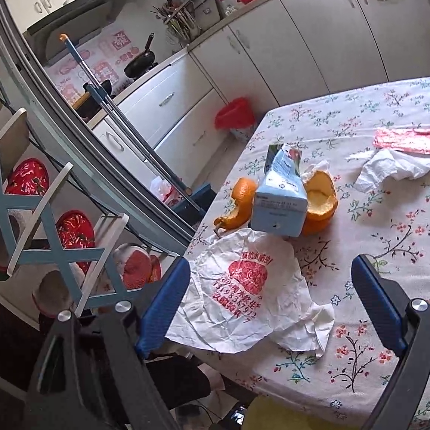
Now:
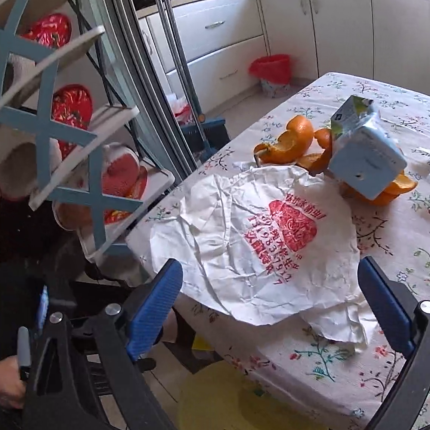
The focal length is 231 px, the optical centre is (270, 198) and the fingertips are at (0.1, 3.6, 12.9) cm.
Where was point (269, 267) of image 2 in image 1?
[237, 312]
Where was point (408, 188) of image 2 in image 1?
[327, 211]
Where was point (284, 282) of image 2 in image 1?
[251, 319]
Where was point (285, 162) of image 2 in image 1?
[240, 225]
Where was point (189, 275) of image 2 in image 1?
[184, 332]
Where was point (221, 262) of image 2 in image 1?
[203, 319]
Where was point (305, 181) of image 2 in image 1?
[253, 237]
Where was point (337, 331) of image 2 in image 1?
[301, 344]
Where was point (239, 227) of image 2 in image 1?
[208, 292]
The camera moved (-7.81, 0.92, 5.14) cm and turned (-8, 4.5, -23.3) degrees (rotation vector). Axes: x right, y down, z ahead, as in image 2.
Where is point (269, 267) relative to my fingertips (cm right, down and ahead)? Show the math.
Match in image 1: (237, 312)
Lens distortion: too large to triangulate
Depth by eye: about 14.6 cm
Right of the camera: about 0.0 cm
Down from the camera: about 4.5 cm
Offset = (right, down, depth) - fingertips = (0.0, 4.5, 14.6) - (0.1, 3.6, 12.9) = (-0.1, 0.9, 1.7) cm
Would the fingertips close on that exact spot? maybe
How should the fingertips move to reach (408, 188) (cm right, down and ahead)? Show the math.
Match in image 1: (327, 211)
Lens distortion: too large to triangulate
Depth by eye: about 16.7 cm
Right of the camera: about 11.5 cm
Down from the camera: about -0.9 cm
Offset = (right, down, depth) - fingertips = (11.5, -0.9, 16.7) - (0.1, 3.6, 12.9) = (11.4, -4.5, 3.8) cm
Would the fingertips close on that exact spot? no
